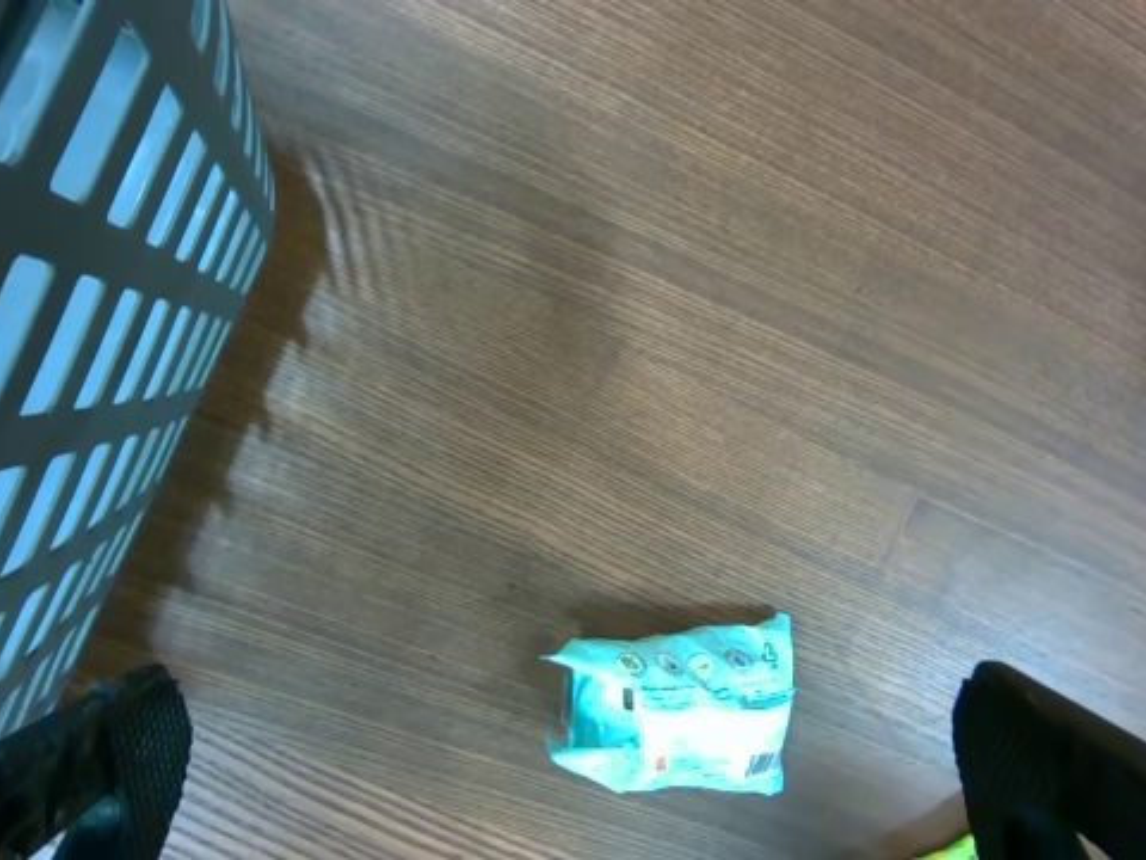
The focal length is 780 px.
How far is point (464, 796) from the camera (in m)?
0.34
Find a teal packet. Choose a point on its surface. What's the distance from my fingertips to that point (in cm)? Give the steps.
Where the fingertips would meet: at (568, 707), depth: about 9.5 cm
Teal packet: at (676, 715), depth: about 31.1 cm
Forward = object depth - fingertip depth = 31.1 - 9.5 = 21.6 cm
Right of the fingertips: about 4.1 cm
Down from the fingertips: about 8.0 cm
Total distance = sqrt(forward^2 + right^2 + down^2) = sqrt(21.6^2 + 4.1^2 + 8.0^2) = 23.4 cm
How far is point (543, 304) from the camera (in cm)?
33.8
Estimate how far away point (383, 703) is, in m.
0.33
